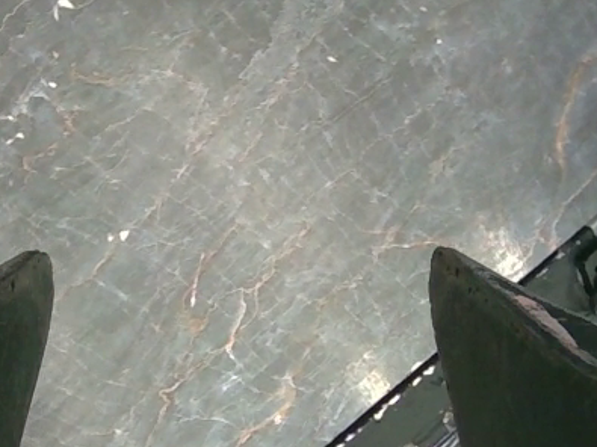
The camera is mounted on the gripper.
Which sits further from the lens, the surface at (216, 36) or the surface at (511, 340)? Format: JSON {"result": "surface at (216, 36)"}
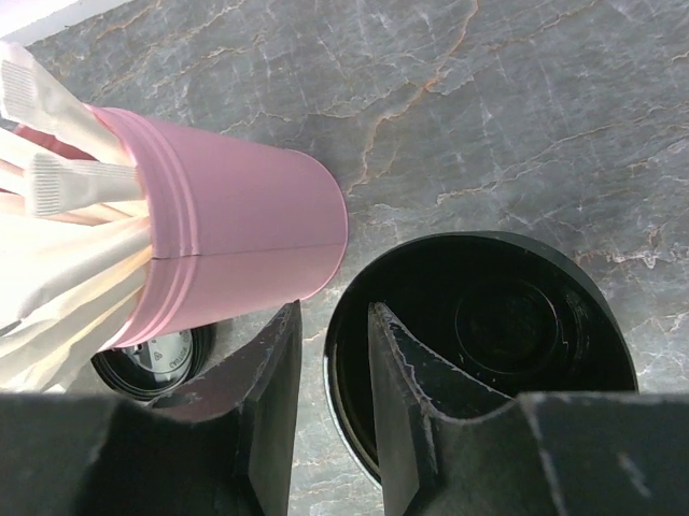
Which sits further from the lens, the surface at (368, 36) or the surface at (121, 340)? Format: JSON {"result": "surface at (368, 36)"}
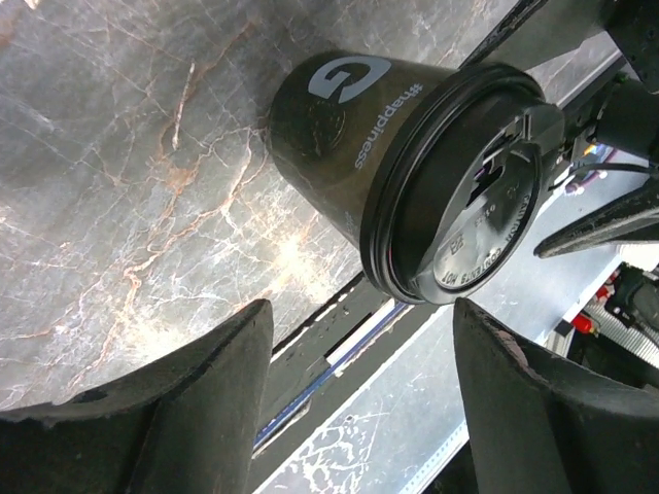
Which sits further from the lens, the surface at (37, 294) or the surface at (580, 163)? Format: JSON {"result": "surface at (580, 163)"}
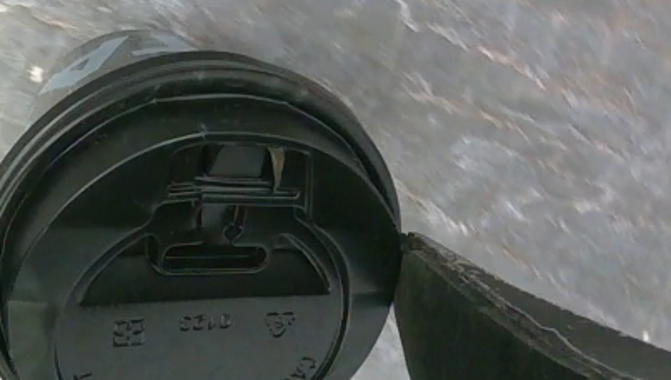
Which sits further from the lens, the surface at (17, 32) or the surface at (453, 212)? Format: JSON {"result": "surface at (453, 212)"}
